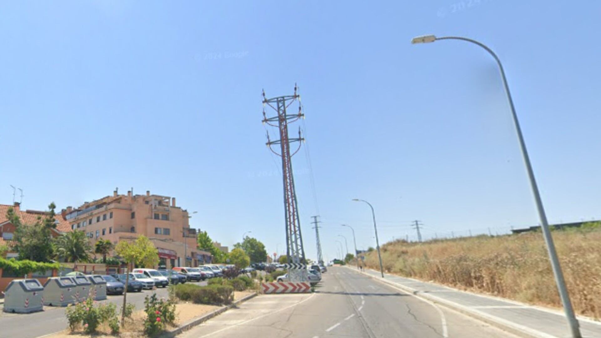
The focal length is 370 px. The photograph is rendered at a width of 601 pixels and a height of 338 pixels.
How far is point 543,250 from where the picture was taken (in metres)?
17.0

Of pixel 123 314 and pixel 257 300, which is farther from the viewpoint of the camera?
pixel 257 300

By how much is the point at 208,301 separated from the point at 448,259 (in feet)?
61.6

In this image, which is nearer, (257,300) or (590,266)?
(590,266)

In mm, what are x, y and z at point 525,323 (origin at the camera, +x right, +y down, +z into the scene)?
(6532, 4487, 10664)

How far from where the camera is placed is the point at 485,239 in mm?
35844

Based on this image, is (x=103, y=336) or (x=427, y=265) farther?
(x=427, y=265)

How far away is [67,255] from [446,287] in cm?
3803

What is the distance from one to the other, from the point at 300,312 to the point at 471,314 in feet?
21.9

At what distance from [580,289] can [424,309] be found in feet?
18.6

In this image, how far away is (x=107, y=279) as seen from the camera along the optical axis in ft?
89.5

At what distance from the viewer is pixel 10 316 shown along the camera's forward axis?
51.1ft

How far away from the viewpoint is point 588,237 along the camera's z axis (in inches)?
683

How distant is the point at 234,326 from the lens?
487 inches

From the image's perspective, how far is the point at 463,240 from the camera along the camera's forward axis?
4409 cm

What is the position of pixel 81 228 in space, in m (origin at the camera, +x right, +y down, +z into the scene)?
(-43.58, 11.95, 73.19)

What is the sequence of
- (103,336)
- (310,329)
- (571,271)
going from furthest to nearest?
(571,271), (310,329), (103,336)

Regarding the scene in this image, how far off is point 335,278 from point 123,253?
3626 cm

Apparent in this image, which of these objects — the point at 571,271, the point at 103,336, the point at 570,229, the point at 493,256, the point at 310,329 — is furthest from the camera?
the point at 570,229

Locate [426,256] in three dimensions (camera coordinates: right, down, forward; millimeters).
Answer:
(12353, 8578, 36000)

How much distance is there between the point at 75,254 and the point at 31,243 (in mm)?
5991

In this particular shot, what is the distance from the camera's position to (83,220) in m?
73.2

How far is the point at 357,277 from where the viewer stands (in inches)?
1852
